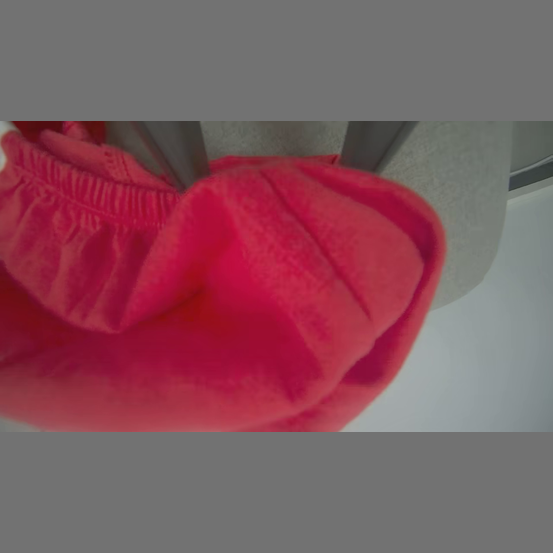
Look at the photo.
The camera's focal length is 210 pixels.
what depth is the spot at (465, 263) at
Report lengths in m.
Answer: 0.194 m
